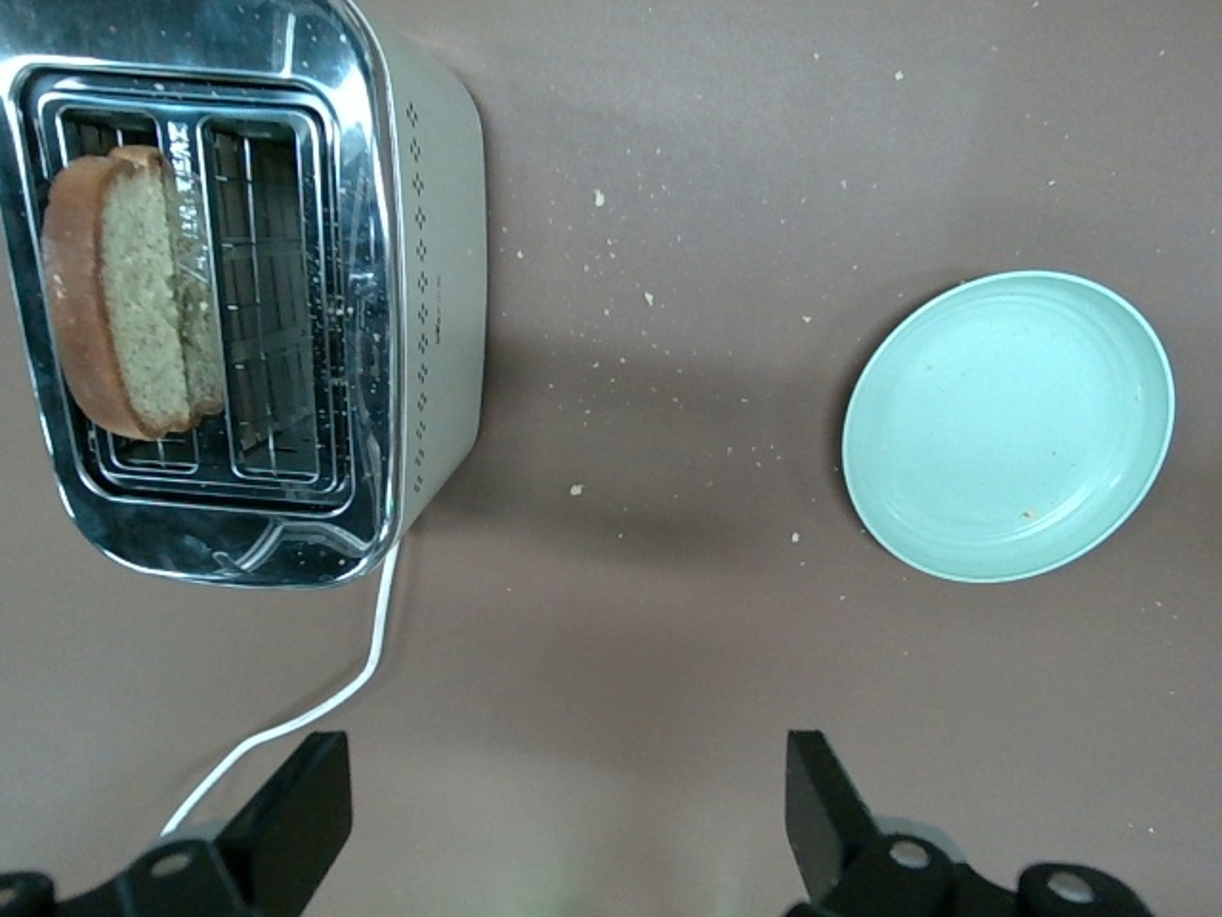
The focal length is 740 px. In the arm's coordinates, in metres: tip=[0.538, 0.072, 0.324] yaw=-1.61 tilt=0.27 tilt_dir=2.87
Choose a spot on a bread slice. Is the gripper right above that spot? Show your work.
Bread slice: pixel (142, 363)
Where the gripper would land: (631, 388)
Offset right in the image ≈ -0.167 m
Offset up in the image ≈ 0.064 m
Image right, in the arm's axes = (cos(yaw), sin(yaw)) = (cos(-1.61), sin(-1.61)) = (-0.039, -0.999)
Image up, in the arm's axes = (-sin(yaw), cos(yaw)) = (0.999, -0.039)
Move = offset right × image right + offset up × image up = -0.167 × (-0.039, -0.999) + 0.064 × (0.999, -0.039) = (0.070, 0.164) m
Goal = tip + move = (0.538, 0.072) + (0.070, 0.164) = (0.608, 0.236) m
Distance to move = √(0.070² + 0.164²) = 0.178 m
Lined up (within 0.02 m)? 0.178 ≥ 0.02, so no
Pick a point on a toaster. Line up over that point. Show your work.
Toaster: pixel (319, 142)
Where the gripper would land: (631, 388)
Offset right in the image ≈ -0.103 m
Offset up in the image ≈ 0.137 m
Image right, in the arm's axes = (cos(yaw), sin(yaw)) = (cos(-1.61), sin(-1.61)) = (-0.039, -0.999)
Image up, in the arm's axes = (-sin(yaw), cos(yaw)) = (0.999, -0.039)
Move = offset right × image right + offset up × image up = -0.103 × (-0.039, -0.999) + 0.137 × (0.999, -0.039) = (0.141, 0.098) m
Goal = tip + move = (0.538, 0.072) + (0.141, 0.098) = (0.679, 0.170) m
Distance to move = √(0.141² + 0.098²) = 0.172 m
Lined up before moving (within 0.02 m)? 0.172 ≥ 0.02, so no
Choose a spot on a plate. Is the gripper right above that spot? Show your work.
Plate: pixel (1012, 419)
Where the gripper would land: (631, 388)
Offset right in the image ≈ 0.241 m
Offset up in the image ≈ -0.021 m
Image right, in the arm's axes = (cos(yaw), sin(yaw)) = (cos(-1.61), sin(-1.61)) = (-0.039, -0.999)
Image up, in the arm's axes = (-sin(yaw), cos(yaw)) = (0.999, -0.039)
Move = offset right × image right + offset up × image up = 0.241 × (-0.039, -0.999) + (-0.021) × (0.999, -0.039) = (-0.030, -0.240) m
Goal = tip + move = (0.538, 0.072) + (-0.030, -0.240) = (0.508, -0.168) m
Distance to move = √((-0.030)² + (-0.240)²) = 0.242 m
Lined up (within 0.02 m)? 0.242 ≥ 0.02, so no
